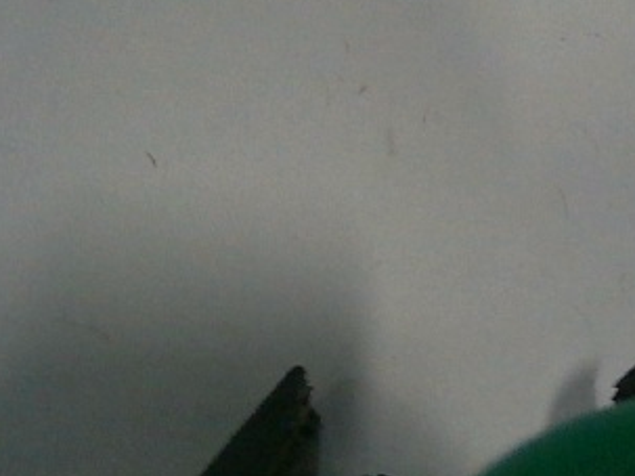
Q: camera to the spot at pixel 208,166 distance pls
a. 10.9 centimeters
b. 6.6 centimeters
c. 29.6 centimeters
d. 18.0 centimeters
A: a
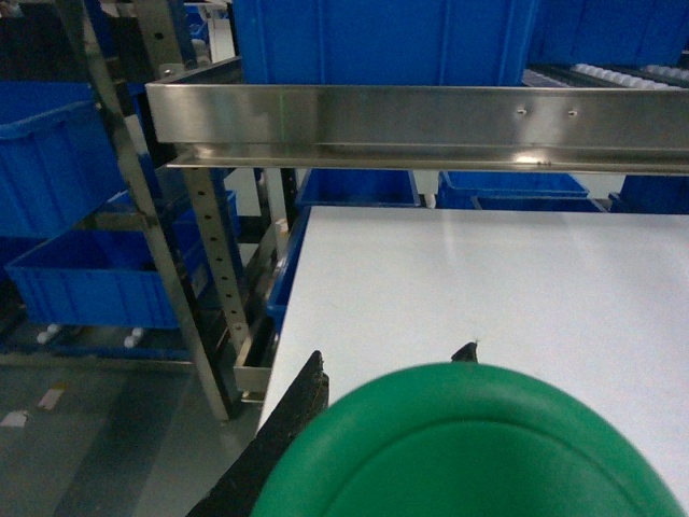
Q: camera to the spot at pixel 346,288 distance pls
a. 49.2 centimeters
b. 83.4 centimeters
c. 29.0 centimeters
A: a
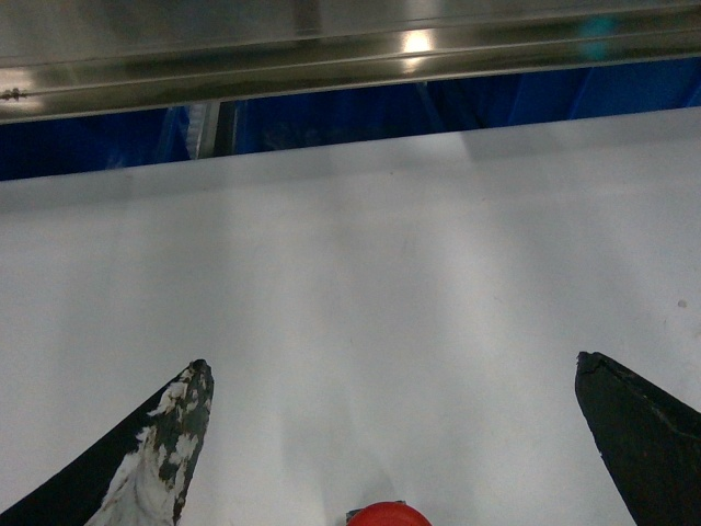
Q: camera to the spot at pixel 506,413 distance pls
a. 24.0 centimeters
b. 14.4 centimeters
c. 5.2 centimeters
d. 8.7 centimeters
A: a
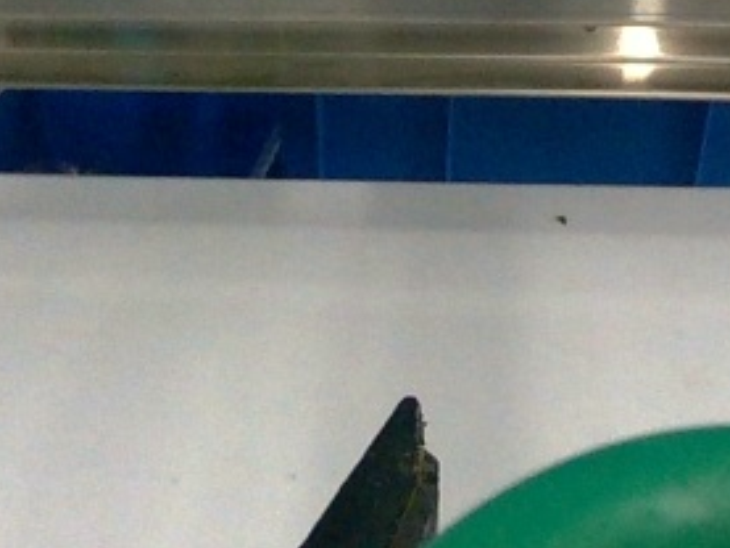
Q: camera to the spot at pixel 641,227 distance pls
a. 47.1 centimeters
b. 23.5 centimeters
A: a
